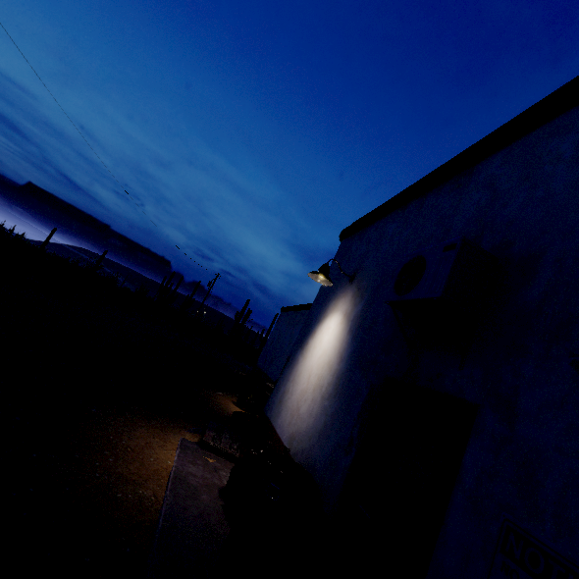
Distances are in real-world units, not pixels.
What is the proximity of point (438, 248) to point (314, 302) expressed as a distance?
14.0 feet

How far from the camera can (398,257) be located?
417 cm

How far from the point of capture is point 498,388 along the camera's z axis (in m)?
2.03

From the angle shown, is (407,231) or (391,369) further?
(407,231)

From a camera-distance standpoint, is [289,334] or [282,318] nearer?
[289,334]

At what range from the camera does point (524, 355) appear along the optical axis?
1966mm

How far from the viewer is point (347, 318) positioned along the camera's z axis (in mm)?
4747

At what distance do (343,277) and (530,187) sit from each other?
344cm

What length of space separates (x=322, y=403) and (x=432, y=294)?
2.39 metres

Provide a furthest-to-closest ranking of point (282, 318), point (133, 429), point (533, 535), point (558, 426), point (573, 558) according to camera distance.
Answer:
point (282, 318) → point (133, 429) → point (558, 426) → point (533, 535) → point (573, 558)

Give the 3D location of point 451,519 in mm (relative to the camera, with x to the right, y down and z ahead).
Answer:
(978, 1378, 1908)

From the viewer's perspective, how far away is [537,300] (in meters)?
2.06

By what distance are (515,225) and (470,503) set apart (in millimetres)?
2068

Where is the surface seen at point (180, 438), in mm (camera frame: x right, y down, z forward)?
(-1790, 2449, 5255)

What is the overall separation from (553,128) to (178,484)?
17.7ft

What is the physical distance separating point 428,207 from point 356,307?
1676 millimetres

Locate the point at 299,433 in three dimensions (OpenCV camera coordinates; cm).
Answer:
(15, 197, 437)

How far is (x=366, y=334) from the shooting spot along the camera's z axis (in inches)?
157

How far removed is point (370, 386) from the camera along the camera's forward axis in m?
3.35

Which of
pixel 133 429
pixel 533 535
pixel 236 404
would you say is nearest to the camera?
pixel 533 535

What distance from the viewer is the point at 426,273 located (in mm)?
2614

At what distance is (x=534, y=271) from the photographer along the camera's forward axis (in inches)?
86.0

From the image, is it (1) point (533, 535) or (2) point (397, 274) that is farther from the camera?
(2) point (397, 274)
